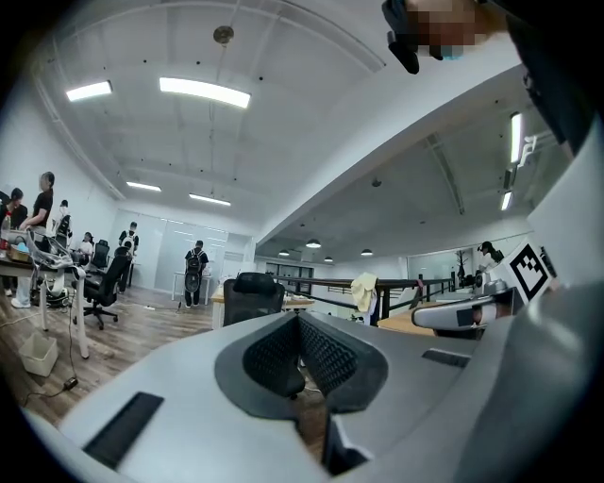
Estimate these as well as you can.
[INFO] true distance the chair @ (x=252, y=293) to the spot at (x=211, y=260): 4.1 m
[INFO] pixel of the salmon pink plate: not in frame
